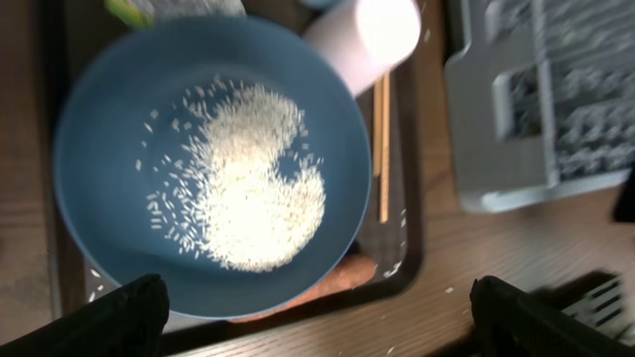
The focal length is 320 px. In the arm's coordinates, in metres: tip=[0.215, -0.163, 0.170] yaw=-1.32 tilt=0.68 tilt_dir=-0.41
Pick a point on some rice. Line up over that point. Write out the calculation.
Rice: at (249, 199)
Where the gripper would land: (220, 236)
Error right in the picture ≈ 0.021 m
Error up in the picture ≈ 0.028 m
Picture right, in the arm's axes = (cos(yaw), sin(yaw)) = (cos(-1.32), sin(-1.32)) = (0.248, -0.969)
Picture up, in the arm's axes = (-sin(yaw), cos(yaw)) = (0.969, 0.248)
Move = error right × picture right + error up × picture up = 0.021 × (0.248, -0.969) + 0.028 × (0.969, 0.248) = (0.032, -0.013) m
New position = tip + move = (0.215, -0.163) + (0.032, -0.013) = (0.247, -0.176) m
Distance to move = √(0.032² + (-0.013)²) = 0.035 m
Lined up already (within 0.02 m)? 0.035 ≥ 0.02, so no
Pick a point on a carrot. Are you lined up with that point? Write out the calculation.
Carrot: at (342, 278)
Where the gripper would land: (220, 236)
Error right in the picture ≈ 0.095 m
Error up in the picture ≈ -0.036 m
Picture right, in the arm's axes = (cos(yaw), sin(yaw)) = (cos(-1.32), sin(-1.32)) = (0.248, -0.969)
Picture up, in the arm's axes = (-sin(yaw), cos(yaw)) = (0.969, 0.248)
Move = error right × picture right + error up × picture up = 0.095 × (0.248, -0.969) + (-0.036) × (0.969, 0.248) = (-0.011, -0.101) m
New position = tip + move = (0.215, -0.163) + (-0.011, -0.101) = (0.204, -0.264) m
Distance to move = √((-0.011)² + (-0.101)²) = 0.102 m
Lined up (within 0.02 m)? 0.102 ≥ 0.02, so no
